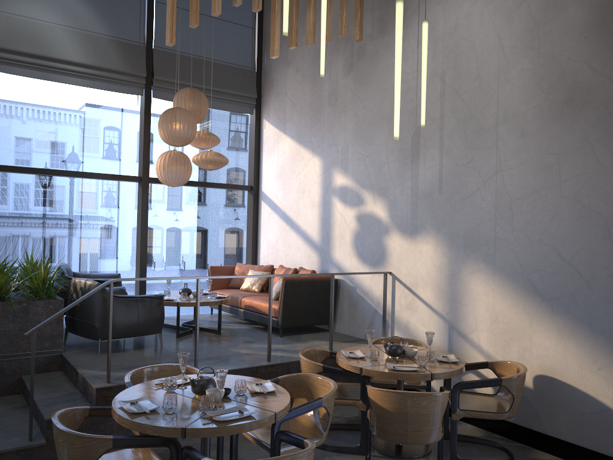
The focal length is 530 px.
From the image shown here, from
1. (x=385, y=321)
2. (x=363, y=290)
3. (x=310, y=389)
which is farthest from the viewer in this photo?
(x=363, y=290)

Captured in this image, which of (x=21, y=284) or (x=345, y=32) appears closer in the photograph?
(x=21, y=284)

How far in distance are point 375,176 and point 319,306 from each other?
5.80ft

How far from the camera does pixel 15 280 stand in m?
5.50

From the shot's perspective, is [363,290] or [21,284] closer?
[21,284]

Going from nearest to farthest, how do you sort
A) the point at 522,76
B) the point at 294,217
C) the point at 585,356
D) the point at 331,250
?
the point at 585,356
the point at 522,76
the point at 331,250
the point at 294,217

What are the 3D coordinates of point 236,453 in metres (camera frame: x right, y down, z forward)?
(-0.50, 1.59, 3.78)

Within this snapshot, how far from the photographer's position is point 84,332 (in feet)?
17.6

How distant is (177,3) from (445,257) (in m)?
5.56

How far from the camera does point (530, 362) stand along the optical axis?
15.3 feet

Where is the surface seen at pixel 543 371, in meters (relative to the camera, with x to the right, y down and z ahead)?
(2.04, 1.21, 4.55)

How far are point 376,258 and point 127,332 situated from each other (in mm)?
2902

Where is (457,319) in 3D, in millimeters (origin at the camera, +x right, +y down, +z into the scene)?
(1511, 898, 5327)

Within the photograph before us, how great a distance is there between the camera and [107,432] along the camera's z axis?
14.0ft

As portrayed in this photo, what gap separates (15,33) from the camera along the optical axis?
6.70 meters

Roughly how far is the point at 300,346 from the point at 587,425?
2.90 metres

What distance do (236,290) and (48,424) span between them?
4.03m

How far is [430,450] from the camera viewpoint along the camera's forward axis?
446 cm

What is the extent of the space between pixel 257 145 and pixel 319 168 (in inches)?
69.8

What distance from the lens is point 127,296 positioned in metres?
5.41

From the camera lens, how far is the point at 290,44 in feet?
19.1

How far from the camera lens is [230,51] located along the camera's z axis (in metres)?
8.43
